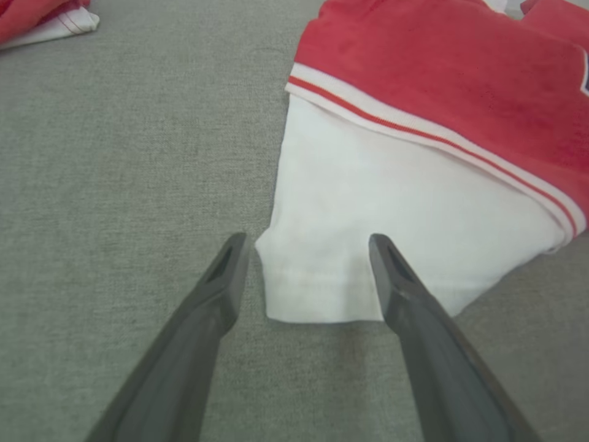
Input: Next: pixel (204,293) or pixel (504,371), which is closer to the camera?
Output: pixel (204,293)
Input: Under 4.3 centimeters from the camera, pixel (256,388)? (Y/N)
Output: N
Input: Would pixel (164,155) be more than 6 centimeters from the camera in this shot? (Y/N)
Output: Y
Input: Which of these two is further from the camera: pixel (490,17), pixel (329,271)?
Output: pixel (490,17)
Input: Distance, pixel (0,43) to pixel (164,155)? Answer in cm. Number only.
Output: 14.3
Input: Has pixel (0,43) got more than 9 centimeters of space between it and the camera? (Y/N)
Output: Y
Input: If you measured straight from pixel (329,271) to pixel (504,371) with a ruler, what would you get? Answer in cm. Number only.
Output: 7.9
